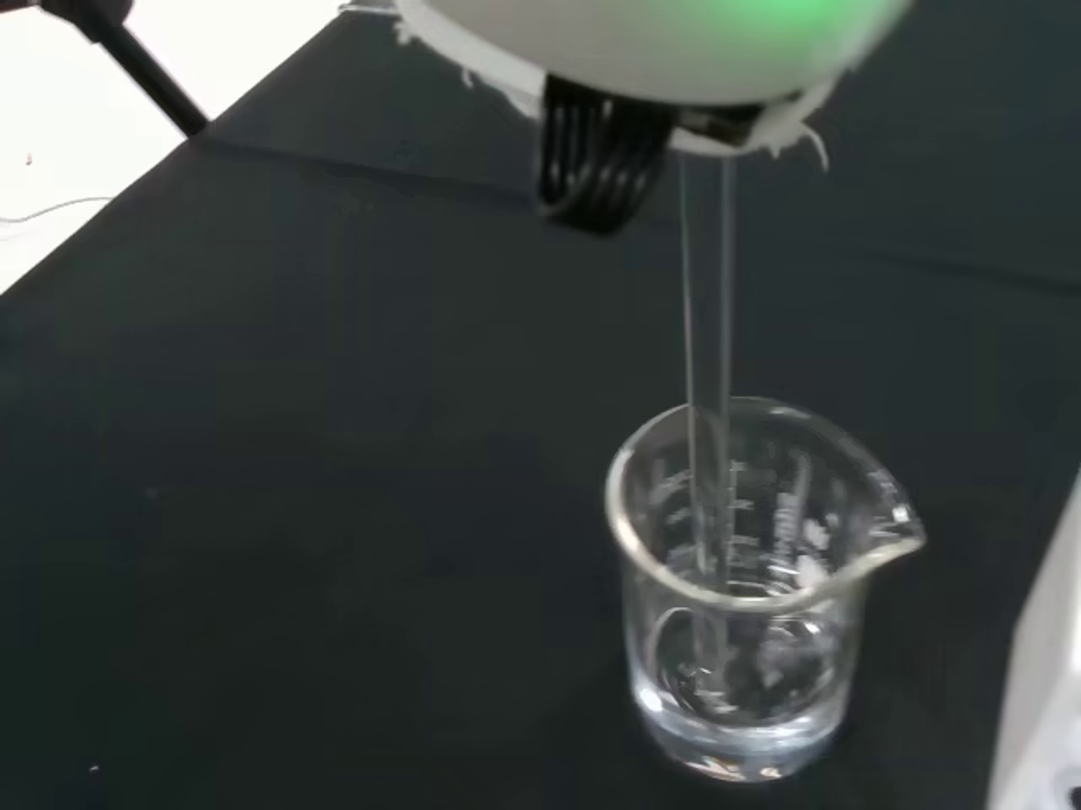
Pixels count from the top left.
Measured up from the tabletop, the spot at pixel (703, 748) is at 17 millimetres.
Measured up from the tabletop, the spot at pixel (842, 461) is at 89 millimetres.
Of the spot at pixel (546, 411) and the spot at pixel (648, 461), the spot at pixel (546, 411) is lower.
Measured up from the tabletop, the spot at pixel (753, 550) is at 36 millimetres.
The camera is 295 millimetres above the tabletop.
